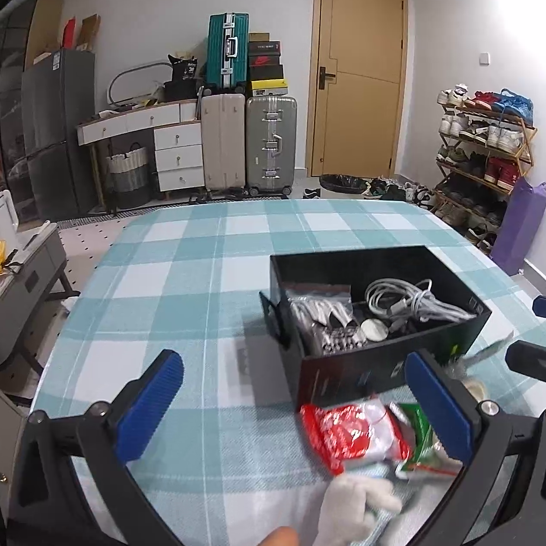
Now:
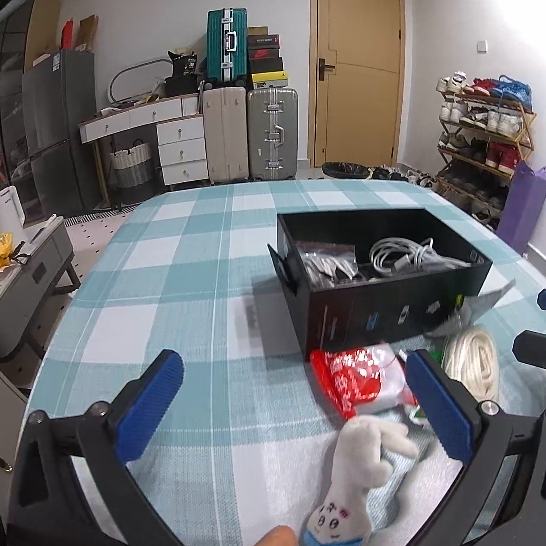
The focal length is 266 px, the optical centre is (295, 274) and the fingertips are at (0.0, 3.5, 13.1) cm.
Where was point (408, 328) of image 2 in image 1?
[401, 379]
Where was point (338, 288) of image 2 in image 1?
[331, 354]
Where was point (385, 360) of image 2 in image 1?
[375, 416]
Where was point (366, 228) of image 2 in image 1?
[362, 265]
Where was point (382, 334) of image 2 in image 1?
[374, 386]
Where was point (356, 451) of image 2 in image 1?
[341, 507]
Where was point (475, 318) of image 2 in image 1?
[470, 369]
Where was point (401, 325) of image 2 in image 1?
[394, 378]
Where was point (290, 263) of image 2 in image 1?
[281, 312]
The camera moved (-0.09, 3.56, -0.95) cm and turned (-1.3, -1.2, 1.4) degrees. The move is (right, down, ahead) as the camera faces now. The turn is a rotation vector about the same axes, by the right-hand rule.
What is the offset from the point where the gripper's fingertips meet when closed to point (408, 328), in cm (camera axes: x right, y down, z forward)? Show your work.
In image 1: (401, 379)
Lens distortion: too large to triangulate
Depth ≈ 20.9 cm
Right of the camera ≈ 9.7 cm
Down from the camera ≈ 4.6 cm
Offset = (right, down, depth) - fingertips = (9.7, 4.6, 20.9) - (0.0, 3.5, 13.1) = (9.7, 1.1, 7.8) cm
Between the fingers? no
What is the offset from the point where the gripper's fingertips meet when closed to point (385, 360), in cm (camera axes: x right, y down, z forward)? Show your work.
In image 1: (375, 416)
Lens distortion: too large to triangulate
Depth ≈ 17.7 cm
Right of the camera ≈ 6.5 cm
Down from the camera ≈ 6.2 cm
Offset = (right, down, depth) - fingertips = (6.5, 6.2, 17.7) - (0.0, 3.5, 13.1) = (6.5, 2.7, 4.6) cm
Between the fingers? no
